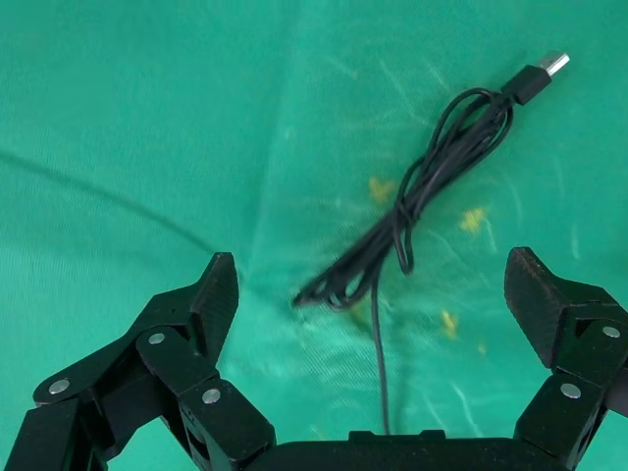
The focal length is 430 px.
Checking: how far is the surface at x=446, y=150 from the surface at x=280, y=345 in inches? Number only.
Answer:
5.0
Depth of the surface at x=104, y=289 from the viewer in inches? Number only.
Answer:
7.6
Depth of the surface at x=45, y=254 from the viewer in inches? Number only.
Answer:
7.4
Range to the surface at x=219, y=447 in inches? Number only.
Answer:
2.8
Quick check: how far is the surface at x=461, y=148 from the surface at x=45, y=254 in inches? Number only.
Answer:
7.6
